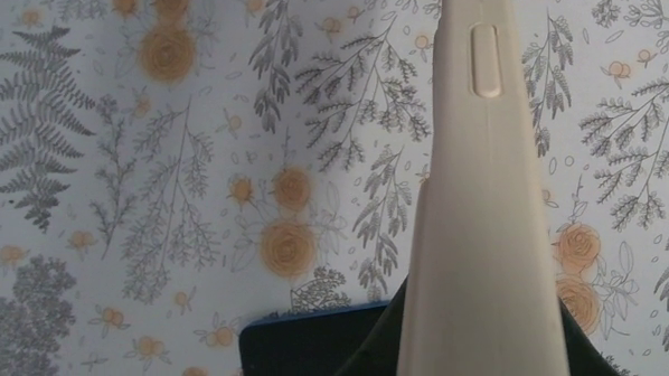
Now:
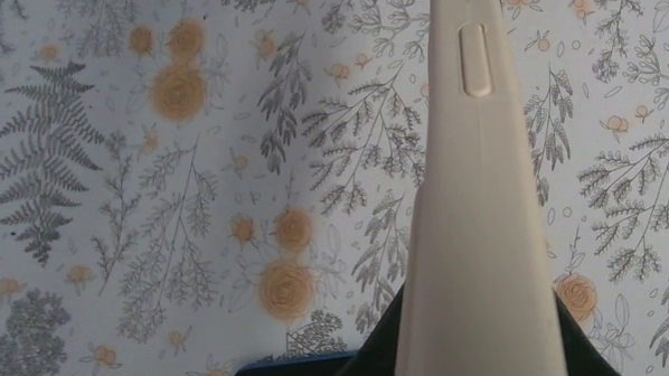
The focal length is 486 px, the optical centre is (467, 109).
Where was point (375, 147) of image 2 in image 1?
[370, 101]
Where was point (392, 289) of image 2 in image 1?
[394, 244]
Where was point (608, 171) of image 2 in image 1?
[610, 118]
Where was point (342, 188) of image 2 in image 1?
[340, 145]
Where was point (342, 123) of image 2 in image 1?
[336, 79]
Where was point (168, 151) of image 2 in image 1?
[160, 114]
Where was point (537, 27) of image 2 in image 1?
out of view
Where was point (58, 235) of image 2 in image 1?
[57, 201]
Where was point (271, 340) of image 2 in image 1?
[275, 298]
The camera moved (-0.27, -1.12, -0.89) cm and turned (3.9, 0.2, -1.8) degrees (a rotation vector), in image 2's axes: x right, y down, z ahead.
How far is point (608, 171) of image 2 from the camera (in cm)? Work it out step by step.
In image 1: (610, 118)
Lens distortion: small
Corrected for the turn = (610, 118) rotated by (-3.9, -0.2, 1.8) degrees = (608, 156)
Shift in y = 156 - 171 = -15 px
Pixels from centre = 156 - 109 = 47 px
Depth = (focal length * move down - pixels from centre * move ahead) / shift = (486 * (-1.12) - 47 * (-0.89)) / (-15) = (-544.32 - (-41.83)) / (-15) = -502.49 / (-15) = 33.5 cm
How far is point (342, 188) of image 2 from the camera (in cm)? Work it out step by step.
In image 1: (340, 145)
Lens distortion: small
Corrected for the turn = (340, 145) rotated by (-3.9, -0.2, 1.8) degrees = (336, 174)
Shift in y = 174 - 188 = -14 px
Pixels from centre = 174 - 109 = 65 px
Depth = (focal length * move down - pixels from centre * move ahead) / shift = (486 * (-1.12) - 65 * (-0.89)) / (-14) = (-544.32 - (-57.85)) / (-14) = -486.47 / (-14) = 34.7 cm
